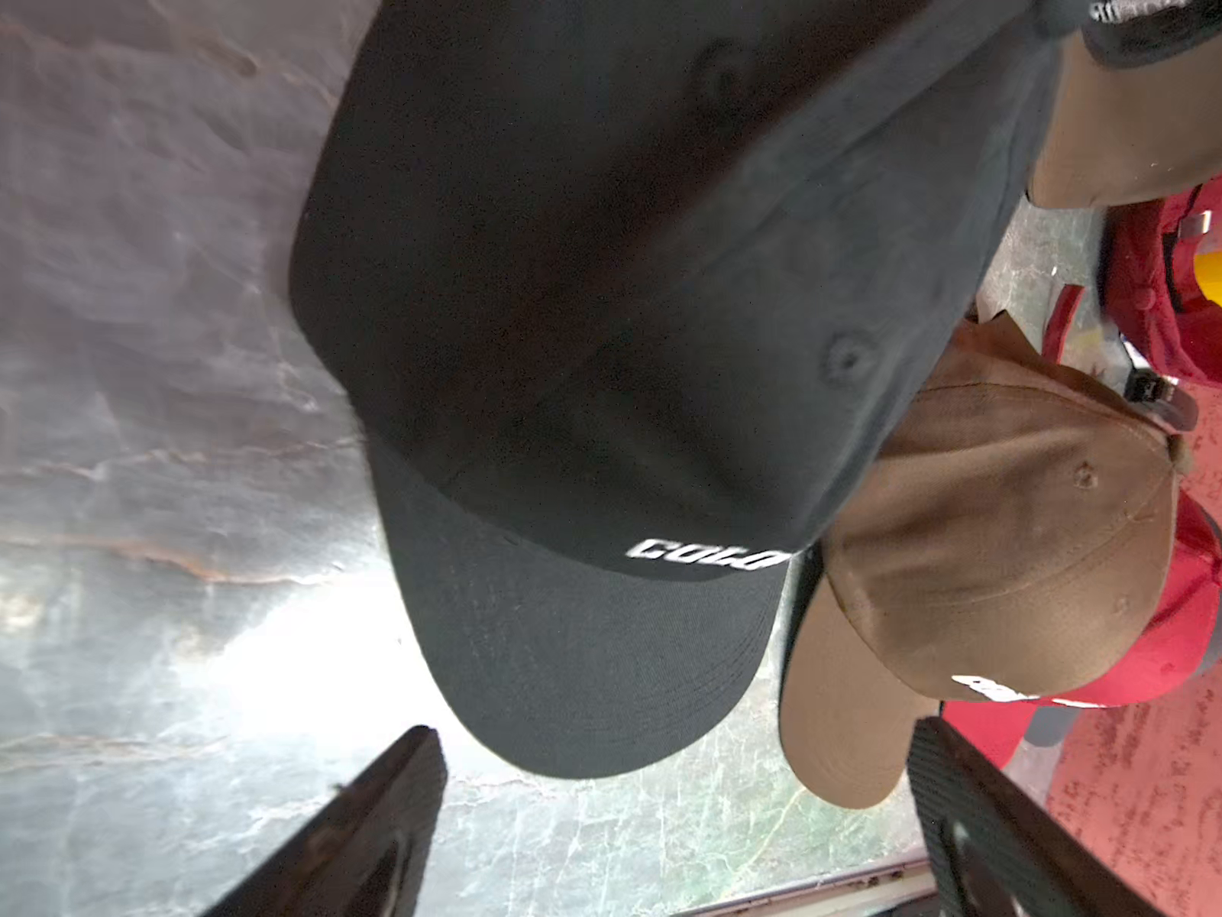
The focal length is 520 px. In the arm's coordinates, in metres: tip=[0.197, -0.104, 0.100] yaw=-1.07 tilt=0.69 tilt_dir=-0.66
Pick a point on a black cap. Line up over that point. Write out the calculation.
Black cap: pixel (730, 227)
Spot straight below the gripper: (517, 583)
Error right in the picture ≈ 0.009 m
Error up in the picture ≈ 0.085 m
Picture right, in the arm's axes = (cos(yaw), sin(yaw)) = (cos(-1.07), sin(-1.07)) = (0.480, -0.877)
Picture up, in the arm's axes = (-sin(yaw), cos(yaw)) = (0.877, 0.480)
Move = error right · picture right + error up · picture up = 0.009 · (0.480, -0.877) + 0.085 · (0.877, 0.480) = (0.079, 0.033) m
Target = tip + move = (0.197, -0.104) + (0.079, 0.033) = (0.276, -0.071) m
Length of the move = √(0.079² + 0.033²) = 0.086 m
Lined up before the move (within 0.02 m)? 0.086 ≥ 0.02, so no
